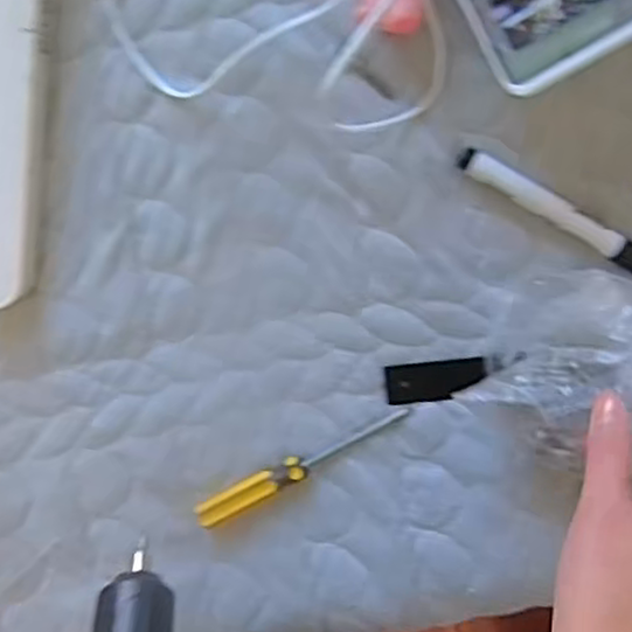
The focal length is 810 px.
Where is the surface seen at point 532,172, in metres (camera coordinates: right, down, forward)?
(0.119, -0.079, 0.435)

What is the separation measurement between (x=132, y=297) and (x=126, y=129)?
98mm

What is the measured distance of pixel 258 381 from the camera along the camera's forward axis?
19.50 inches

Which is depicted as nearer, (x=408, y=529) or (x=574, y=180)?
(x=574, y=180)

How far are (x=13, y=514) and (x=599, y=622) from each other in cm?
36.2

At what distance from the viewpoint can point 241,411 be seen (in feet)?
1.637

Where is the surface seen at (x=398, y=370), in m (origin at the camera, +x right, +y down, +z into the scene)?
(0.049, 0.032, 0.477)

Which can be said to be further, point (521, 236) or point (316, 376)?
point (316, 376)

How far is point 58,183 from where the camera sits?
0.488 metres

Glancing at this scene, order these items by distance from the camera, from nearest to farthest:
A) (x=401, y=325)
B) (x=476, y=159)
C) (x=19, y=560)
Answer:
(x=476, y=159), (x=401, y=325), (x=19, y=560)

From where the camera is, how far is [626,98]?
417mm

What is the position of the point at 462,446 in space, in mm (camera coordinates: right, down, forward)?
(86, 76, 476)

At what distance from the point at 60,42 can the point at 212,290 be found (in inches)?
6.43

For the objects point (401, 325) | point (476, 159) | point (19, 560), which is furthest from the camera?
point (19, 560)

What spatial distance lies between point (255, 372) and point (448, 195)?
15.6cm

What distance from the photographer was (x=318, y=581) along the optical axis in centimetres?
50.5

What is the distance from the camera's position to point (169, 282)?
19.32 inches

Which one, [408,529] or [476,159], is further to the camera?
[408,529]

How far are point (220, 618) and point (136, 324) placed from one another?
0.612 feet

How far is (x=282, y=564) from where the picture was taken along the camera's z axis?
0.508m

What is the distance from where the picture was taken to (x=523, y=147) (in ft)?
1.421

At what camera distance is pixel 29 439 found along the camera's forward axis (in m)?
0.517

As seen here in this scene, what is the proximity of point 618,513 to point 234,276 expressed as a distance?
0.839 ft
